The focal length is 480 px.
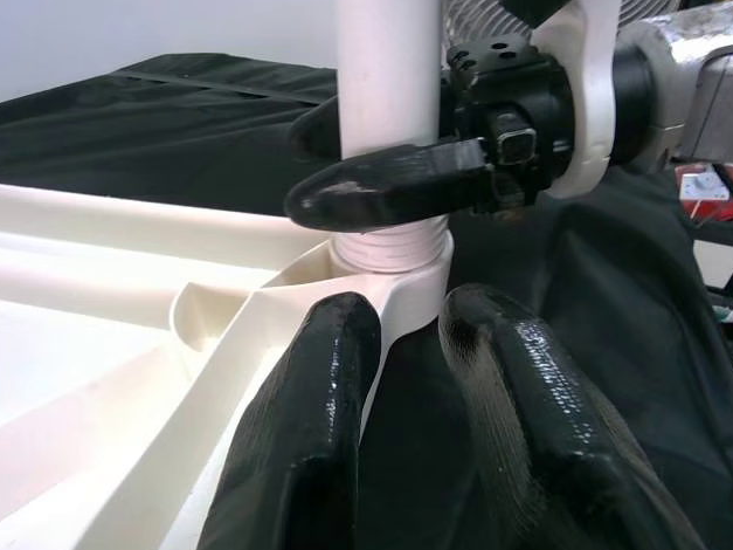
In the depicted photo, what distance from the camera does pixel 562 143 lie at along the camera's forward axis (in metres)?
0.16

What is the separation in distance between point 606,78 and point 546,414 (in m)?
0.14

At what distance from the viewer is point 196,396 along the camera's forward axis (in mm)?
134

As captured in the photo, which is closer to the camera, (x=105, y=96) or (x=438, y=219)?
(x=438, y=219)

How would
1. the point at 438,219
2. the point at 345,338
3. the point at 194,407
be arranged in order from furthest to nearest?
the point at 438,219 > the point at 194,407 > the point at 345,338

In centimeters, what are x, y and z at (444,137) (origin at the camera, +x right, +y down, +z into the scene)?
(2.8, -5.0, 17.4)

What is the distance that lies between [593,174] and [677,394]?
0.314ft

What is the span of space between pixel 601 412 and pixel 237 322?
126 millimetres

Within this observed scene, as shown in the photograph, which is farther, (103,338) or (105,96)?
(105,96)

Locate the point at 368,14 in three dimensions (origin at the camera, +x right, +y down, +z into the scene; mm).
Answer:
(1, -80, 147)

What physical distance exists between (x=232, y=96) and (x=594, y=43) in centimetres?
41.0

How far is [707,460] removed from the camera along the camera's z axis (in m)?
0.17

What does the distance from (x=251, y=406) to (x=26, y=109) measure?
51.7 cm

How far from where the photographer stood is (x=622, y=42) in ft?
0.55

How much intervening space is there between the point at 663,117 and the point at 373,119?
3.99 inches

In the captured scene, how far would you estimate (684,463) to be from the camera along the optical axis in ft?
0.55

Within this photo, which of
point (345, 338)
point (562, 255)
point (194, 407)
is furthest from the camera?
point (562, 255)

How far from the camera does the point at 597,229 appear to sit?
0.27m

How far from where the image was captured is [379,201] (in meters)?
0.15

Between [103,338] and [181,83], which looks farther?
[181,83]

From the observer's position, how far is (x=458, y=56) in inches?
6.68

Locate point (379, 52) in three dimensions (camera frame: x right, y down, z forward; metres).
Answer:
(0.004, -0.070, 0.150)

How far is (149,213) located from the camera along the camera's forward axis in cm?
20.7
